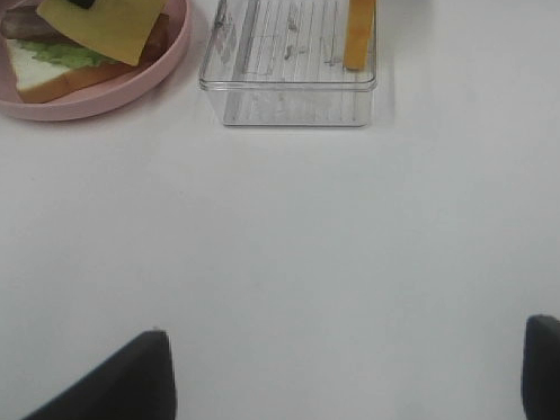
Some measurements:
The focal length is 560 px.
I need to move sideways to line up with the plate at x=110, y=95, and the move is 17.1 cm left.
The TCP must translate sideways to align with the cheese at x=113, y=28, by 17.4 cm left.
Going by the hand-eye camera, the hand must shift toward the cheese at x=113, y=28 up.
